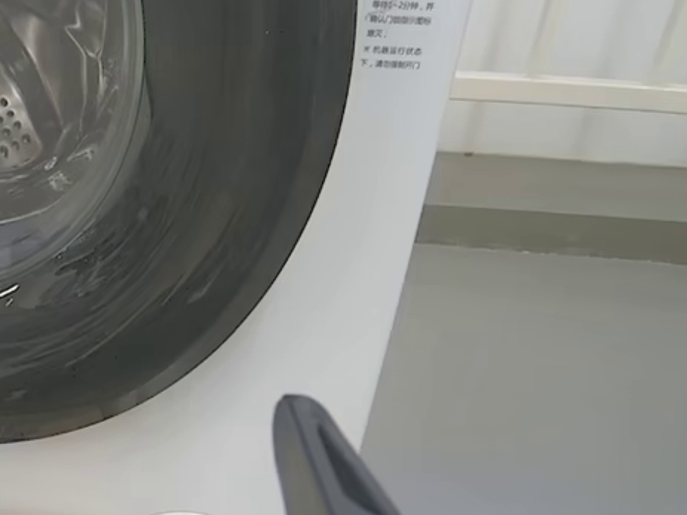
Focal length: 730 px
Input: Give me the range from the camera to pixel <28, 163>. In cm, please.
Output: 41.7
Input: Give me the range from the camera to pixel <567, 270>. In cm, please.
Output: 123.1
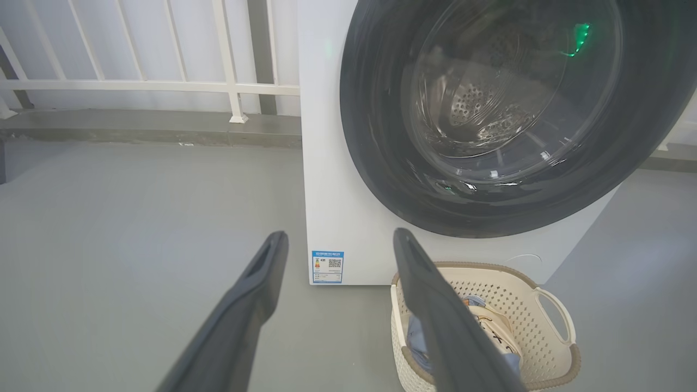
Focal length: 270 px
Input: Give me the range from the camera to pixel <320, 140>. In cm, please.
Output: 39.8
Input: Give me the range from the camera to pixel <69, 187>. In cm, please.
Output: 84.3
